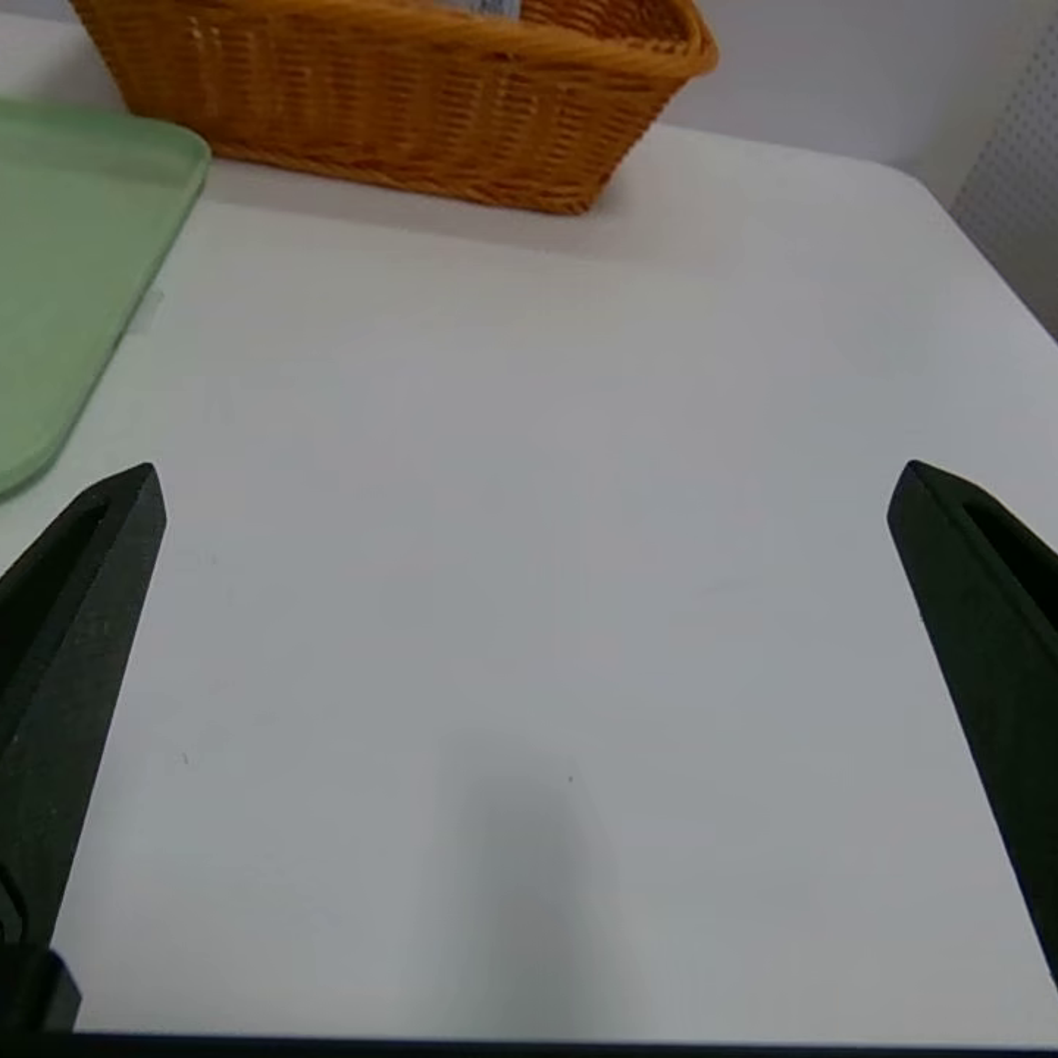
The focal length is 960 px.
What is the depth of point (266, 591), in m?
0.26
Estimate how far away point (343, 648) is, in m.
0.24
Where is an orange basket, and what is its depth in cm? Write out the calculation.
Location: (397, 93)
Endpoints: (128, 106), (663, 106)
Span in the image = 663 - 128 = 535 px
Real span ≈ 24.4 cm
Distance = focal length × real span / span in the image = 960 × 24.4 / 535 = 43.8 cm
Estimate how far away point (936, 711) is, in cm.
26.0
